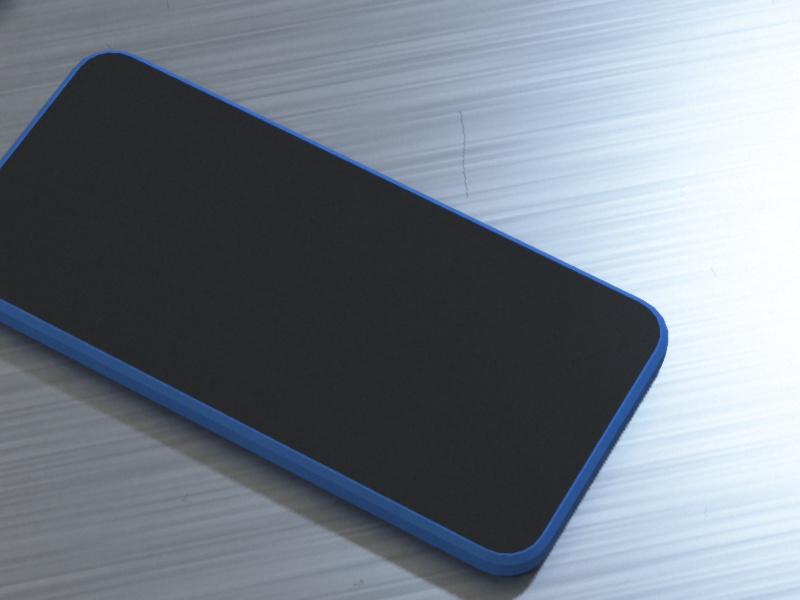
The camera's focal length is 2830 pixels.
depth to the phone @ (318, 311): 619 mm
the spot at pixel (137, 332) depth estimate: 616 mm
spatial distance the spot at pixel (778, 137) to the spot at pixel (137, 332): 157 mm
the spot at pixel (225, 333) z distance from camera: 616 mm
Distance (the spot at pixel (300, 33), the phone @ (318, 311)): 83 mm
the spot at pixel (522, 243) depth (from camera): 630 mm
